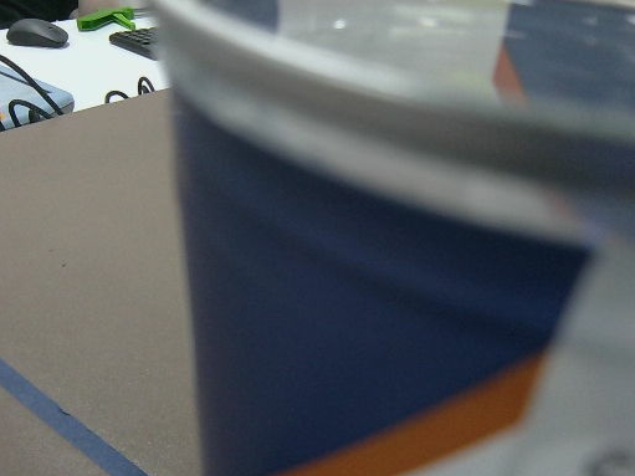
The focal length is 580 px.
* **depth at the spot at (256,219):** 15 centimeters
* **the spot at (246,377) z distance from camera:** 14 centimeters
* **sensor-to-spot at (370,194) distance:** 14 centimeters
* **the spot at (113,198) or the spot at (411,353) farther away:** the spot at (113,198)
* **the spot at (18,54) depth (from camera):** 103 centimeters
* **the spot at (469,425) distance to camera:** 11 centimeters
